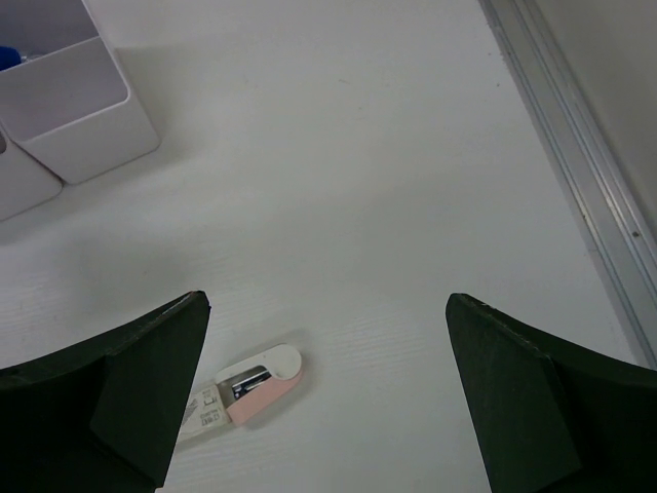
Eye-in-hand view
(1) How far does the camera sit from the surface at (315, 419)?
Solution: About 30.5 cm.
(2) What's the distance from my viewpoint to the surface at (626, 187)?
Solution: About 41.2 cm.
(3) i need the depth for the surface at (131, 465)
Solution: About 9.4 cm.
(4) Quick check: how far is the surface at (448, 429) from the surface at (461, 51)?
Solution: About 37.5 cm.
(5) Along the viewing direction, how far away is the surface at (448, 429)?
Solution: About 30.6 cm.
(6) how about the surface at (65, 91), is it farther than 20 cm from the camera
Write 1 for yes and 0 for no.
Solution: 1
